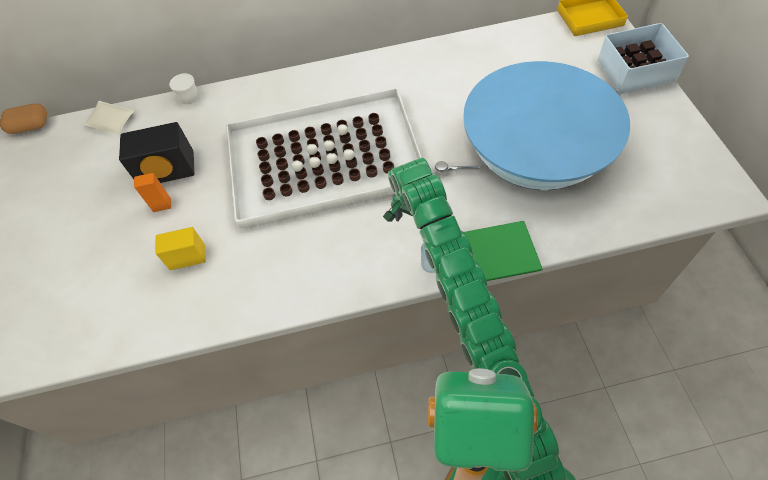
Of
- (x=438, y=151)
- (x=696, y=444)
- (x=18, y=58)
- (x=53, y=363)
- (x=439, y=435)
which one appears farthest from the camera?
(x=18, y=58)

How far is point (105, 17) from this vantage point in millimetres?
2332

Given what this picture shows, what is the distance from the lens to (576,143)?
6.095 feet

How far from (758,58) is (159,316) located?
2.676 metres

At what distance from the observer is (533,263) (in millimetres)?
1770

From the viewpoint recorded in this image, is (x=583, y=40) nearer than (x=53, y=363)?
No

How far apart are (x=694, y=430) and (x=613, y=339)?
483 mm

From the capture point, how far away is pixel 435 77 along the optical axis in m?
2.292

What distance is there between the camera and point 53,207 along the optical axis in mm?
2058

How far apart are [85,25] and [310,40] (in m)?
1.001

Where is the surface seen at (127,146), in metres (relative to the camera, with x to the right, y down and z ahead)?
(-0.950, -0.346, 1.967)

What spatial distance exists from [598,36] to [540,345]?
1.426 meters

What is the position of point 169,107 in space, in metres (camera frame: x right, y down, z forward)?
(-0.932, -0.576, 2.308)

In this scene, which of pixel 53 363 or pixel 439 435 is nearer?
pixel 439 435

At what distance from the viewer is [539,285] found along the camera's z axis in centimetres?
204.6

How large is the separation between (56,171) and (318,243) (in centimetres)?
116.6

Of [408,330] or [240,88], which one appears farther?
[240,88]

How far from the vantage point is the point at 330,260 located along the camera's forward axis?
1847mm

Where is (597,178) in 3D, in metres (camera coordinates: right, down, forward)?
(0.785, -0.226, 1.952)

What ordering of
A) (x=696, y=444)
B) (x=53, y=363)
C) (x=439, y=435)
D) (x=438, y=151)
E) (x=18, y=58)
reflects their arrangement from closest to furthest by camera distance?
(x=439, y=435) → (x=53, y=363) → (x=438, y=151) → (x=696, y=444) → (x=18, y=58)

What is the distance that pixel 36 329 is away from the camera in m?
1.784

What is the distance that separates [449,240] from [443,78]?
1243 mm

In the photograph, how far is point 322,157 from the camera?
6.855 feet
